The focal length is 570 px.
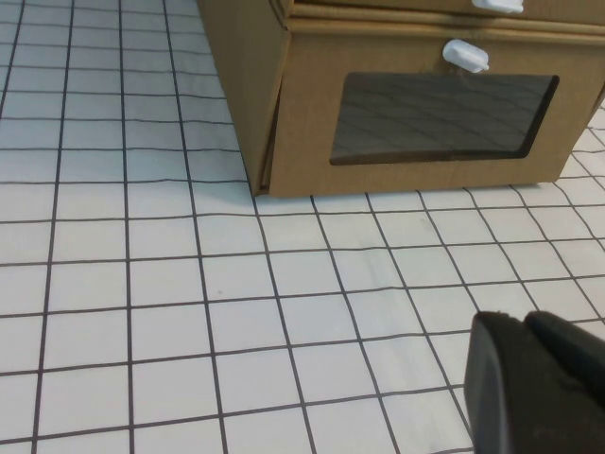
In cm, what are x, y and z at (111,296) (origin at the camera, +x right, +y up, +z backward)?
(-12.3, -4.0, -36.6)

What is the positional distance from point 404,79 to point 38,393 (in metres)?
0.31

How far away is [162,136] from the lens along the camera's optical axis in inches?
19.15

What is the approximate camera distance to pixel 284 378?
345 millimetres

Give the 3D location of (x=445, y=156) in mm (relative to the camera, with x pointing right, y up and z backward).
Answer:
(118, 64, -485)

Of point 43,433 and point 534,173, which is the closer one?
point 43,433

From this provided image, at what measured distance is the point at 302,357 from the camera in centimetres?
35.7

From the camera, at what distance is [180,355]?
345 millimetres

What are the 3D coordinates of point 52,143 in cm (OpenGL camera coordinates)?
(-19.9, 7.1, -45.8)

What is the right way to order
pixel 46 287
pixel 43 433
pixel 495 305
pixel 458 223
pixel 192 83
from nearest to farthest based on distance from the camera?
pixel 43 433, pixel 46 287, pixel 495 305, pixel 458 223, pixel 192 83

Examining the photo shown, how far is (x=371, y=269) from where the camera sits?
0.42m

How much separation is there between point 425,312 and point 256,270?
0.12 metres

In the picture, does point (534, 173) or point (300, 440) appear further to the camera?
point (534, 173)

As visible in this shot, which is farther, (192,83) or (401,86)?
(192,83)

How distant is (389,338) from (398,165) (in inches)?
6.15

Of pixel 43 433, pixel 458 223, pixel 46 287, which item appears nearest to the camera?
pixel 43 433

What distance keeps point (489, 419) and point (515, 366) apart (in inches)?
0.62

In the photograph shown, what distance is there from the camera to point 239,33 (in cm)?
47.3

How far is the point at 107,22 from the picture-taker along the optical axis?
0.60m

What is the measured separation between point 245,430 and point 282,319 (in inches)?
3.11

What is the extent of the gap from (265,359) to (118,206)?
0.16 meters

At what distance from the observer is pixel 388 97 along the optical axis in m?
0.43

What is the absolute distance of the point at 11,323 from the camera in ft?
1.12
